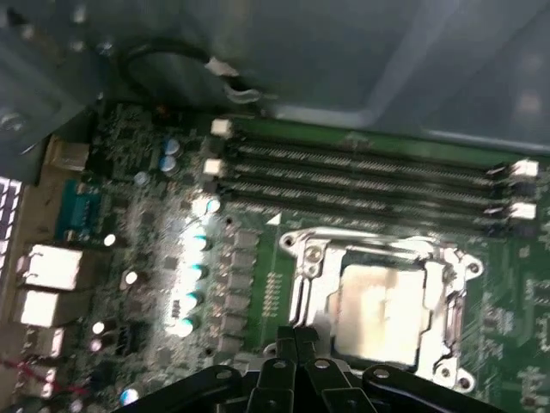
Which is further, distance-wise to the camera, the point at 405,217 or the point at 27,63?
the point at 405,217

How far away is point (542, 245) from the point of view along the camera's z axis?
17.5 cm

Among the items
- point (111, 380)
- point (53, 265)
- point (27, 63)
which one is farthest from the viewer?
point (111, 380)

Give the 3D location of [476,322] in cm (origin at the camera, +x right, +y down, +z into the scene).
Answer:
(10.3, 5.6, 17.1)

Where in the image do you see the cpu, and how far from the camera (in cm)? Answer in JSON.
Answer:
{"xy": [383, 311], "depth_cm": 16.5}

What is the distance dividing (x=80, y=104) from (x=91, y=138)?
0.05m

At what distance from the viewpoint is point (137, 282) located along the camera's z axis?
169mm

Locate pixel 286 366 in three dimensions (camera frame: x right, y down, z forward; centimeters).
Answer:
(0.4, 5.1, 11.2)

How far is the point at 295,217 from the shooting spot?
178 millimetres

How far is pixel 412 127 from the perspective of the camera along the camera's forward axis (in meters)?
0.17

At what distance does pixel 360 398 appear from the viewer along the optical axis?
8.8cm

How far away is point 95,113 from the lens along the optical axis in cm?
18.7

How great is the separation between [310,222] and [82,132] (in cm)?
12.8

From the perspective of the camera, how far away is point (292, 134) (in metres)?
0.18

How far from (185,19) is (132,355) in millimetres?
156

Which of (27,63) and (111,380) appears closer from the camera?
(27,63)

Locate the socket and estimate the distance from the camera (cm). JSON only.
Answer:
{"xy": [300, 259], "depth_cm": 17.3}

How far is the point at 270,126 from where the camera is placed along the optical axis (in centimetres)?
18.5

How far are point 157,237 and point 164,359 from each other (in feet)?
0.20
